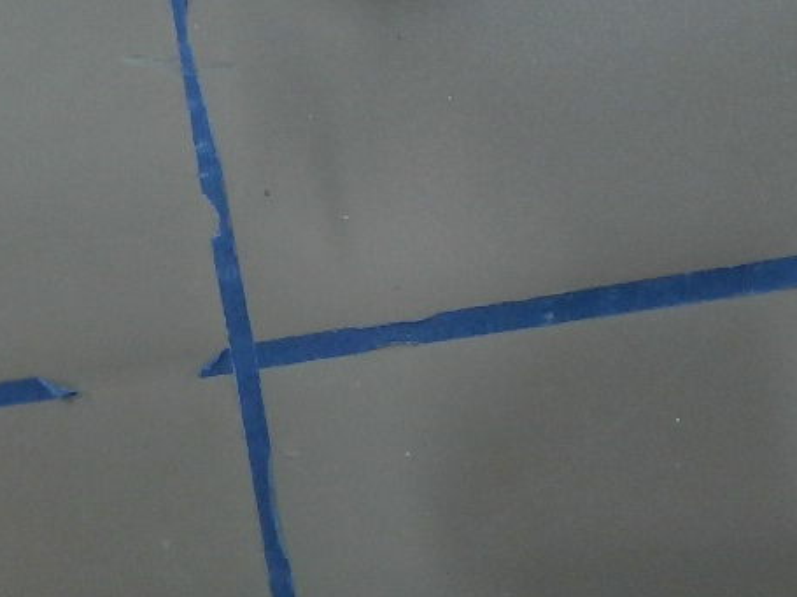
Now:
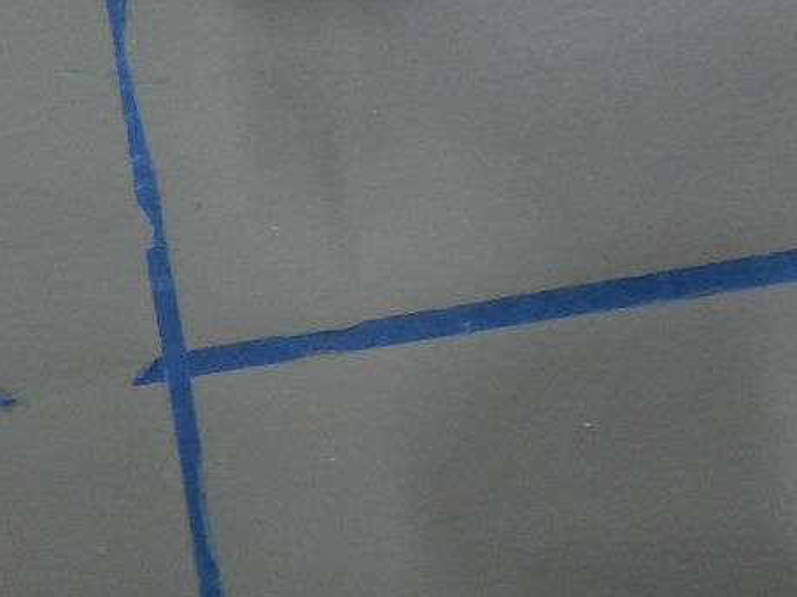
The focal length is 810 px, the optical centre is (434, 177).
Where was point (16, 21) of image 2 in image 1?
[75, 6]
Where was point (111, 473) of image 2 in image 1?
[177, 466]
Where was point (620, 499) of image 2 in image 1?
[708, 495]
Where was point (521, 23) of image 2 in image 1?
[604, 5]
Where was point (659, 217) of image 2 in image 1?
[750, 206]
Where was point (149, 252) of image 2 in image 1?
[215, 242]
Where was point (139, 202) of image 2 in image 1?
[204, 190]
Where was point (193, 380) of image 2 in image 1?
[262, 372]
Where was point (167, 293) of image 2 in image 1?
[234, 284]
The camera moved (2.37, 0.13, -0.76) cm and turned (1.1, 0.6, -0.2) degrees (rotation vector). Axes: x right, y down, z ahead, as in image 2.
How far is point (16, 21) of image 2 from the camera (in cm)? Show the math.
In image 1: (75, 6)
Lens distortion: small
Without the rotation = (75, 6) rotated by (-1.1, -0.6, 0.2) degrees = (67, 20)
Parallax in x = 67 - 16 = 51 px
Pixels from centre = 67 - 434 = -367 px
Depth = (focal length * move right - pixels from centre * move ahead) / parallax = (810 * 2.37 - (-367) * (-0.76)) / 51 = (1919.7 - 278.92) / 51 = 1640.78 / 51 = 32.2 cm
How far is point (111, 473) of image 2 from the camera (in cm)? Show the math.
In image 1: (177, 466)
Lens distortion: small
Without the rotation = (177, 466) rotated by (-1.1, -0.6, 0.2) degrees = (165, 484)
Parallax in x = 165 - 111 = 54 px
Pixels from centre = 165 - 434 = -269 px
Depth = (focal length * move right - pixels from centre * move ahead) / parallax = (810 * 2.37 - (-269) * (-0.76)) / 54 = (1919.7 - 204.44) / 54 = 1715.26 / 54 = 31.8 cm
